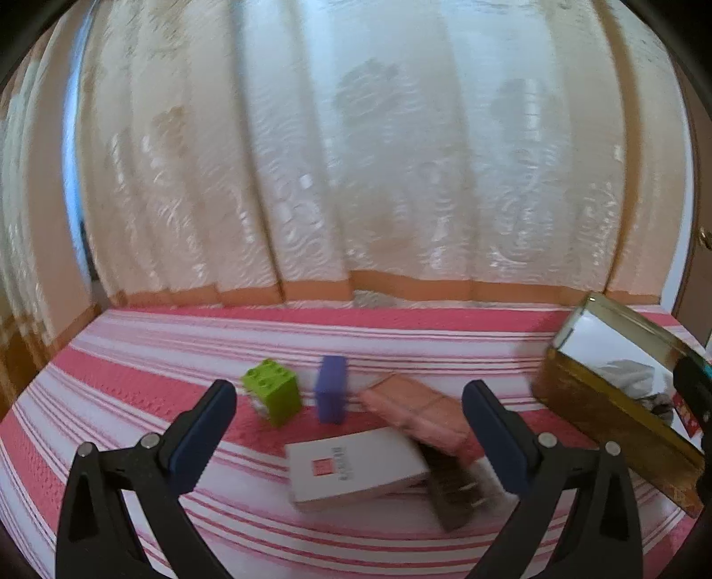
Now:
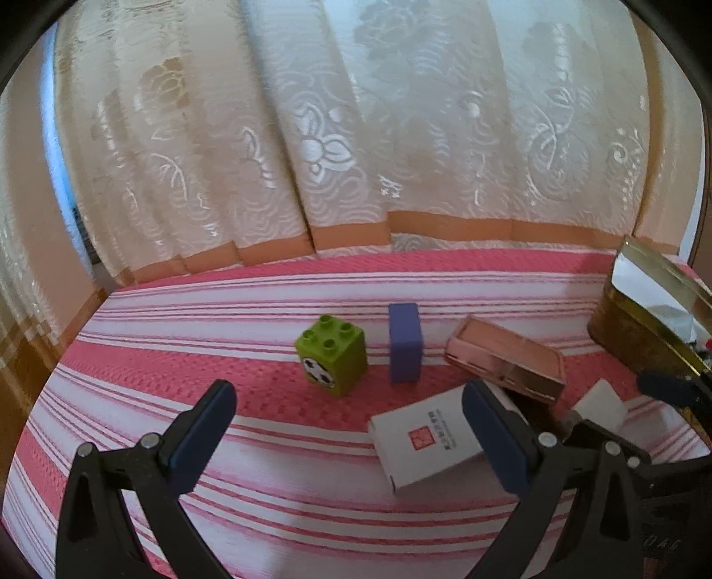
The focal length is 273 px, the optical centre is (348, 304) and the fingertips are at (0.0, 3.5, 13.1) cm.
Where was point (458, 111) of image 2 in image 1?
[419, 178]
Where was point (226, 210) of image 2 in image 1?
[211, 256]
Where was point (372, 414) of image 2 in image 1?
[289, 443]
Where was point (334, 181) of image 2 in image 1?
[302, 241]
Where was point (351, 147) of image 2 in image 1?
[318, 211]
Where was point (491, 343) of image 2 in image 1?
[401, 397]
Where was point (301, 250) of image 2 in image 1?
[272, 299]
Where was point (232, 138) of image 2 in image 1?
[219, 193]
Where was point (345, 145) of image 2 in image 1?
[312, 209]
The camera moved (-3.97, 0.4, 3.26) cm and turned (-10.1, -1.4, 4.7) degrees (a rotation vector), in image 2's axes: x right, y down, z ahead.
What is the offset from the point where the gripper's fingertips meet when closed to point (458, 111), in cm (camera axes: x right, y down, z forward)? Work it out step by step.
Same point in image 1: (419, 178)
Lens distortion: too large to triangulate
Depth: about 20.0 cm
Right of the camera: about 10.7 cm
Down from the camera: about -18.8 cm
From the fingertips = (right, down, depth) - fingertips = (10.7, -18.8, 20.0) - (0.0, 3.5, 13.1) = (10.7, -22.3, 6.9) cm
Between the fingers? no
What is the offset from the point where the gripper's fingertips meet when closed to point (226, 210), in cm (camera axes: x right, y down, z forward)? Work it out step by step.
Same point in image 1: (211, 256)
Lens distortion: too large to triangulate
Depth: about 28.2 cm
Right of the camera: about -14.2 cm
Down from the camera: about -11.0 cm
From the fingertips = (right, down, depth) - fingertips = (-14.2, -11.0, 28.2) - (0.0, 3.5, 13.1) = (-14.2, -14.5, 15.1) cm
Between the fingers? no
